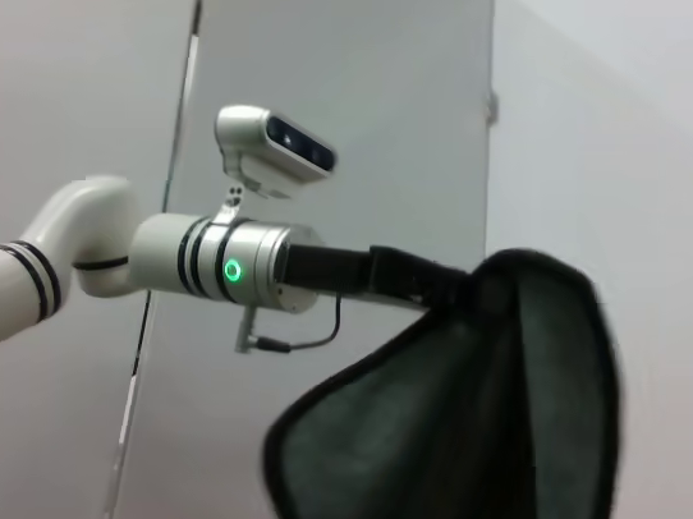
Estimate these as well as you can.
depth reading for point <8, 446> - 67.9 centimetres
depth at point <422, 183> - 93.0 centimetres
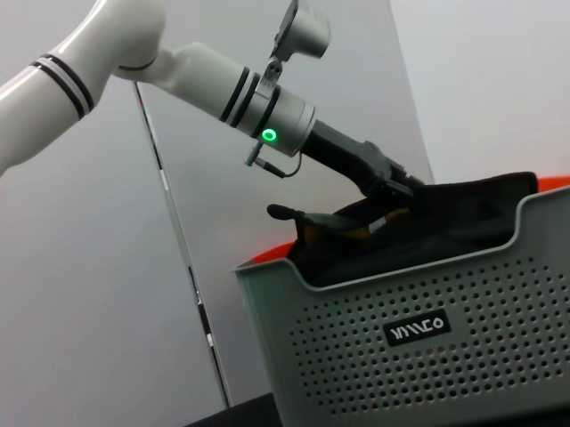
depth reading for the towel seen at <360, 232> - 55.2 centimetres
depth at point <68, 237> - 67.3 centimetres
